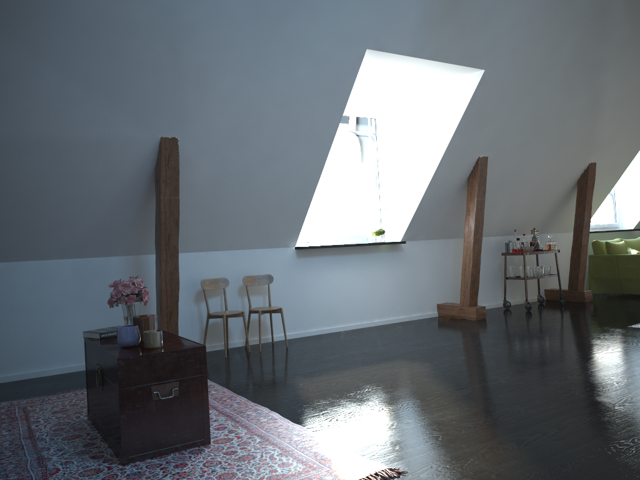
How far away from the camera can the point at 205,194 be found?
4.89 m

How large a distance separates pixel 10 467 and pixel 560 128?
20.8ft

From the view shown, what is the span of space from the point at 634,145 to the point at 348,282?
15.0 feet

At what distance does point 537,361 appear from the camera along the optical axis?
13.6 feet

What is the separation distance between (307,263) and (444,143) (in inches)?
76.5

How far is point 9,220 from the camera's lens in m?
4.22

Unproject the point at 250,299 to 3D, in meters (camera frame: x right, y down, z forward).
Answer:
(-0.69, 0.60, 5.55)

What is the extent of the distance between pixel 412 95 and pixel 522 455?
15.1 feet

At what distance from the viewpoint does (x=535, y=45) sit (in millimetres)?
5518

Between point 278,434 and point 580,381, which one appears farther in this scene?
point 580,381

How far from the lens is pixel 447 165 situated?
609 cm

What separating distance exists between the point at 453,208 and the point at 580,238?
213 centimetres

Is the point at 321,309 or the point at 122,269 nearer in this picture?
the point at 122,269

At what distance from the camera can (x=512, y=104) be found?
19.4 feet

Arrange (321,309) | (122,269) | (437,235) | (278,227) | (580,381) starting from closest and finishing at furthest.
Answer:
1. (580,381)
2. (122,269)
3. (278,227)
4. (321,309)
5. (437,235)

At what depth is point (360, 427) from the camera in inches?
113

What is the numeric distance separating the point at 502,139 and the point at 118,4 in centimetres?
429

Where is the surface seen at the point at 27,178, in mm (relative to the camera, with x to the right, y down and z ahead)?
(-2146, -452, 4072)

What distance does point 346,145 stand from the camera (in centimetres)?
1212

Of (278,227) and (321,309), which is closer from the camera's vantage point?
(278,227)

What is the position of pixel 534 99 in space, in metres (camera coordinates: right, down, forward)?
(2.34, -1.53, 6.03)

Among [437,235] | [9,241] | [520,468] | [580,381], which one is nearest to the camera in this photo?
[520,468]

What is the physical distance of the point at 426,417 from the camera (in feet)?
9.79
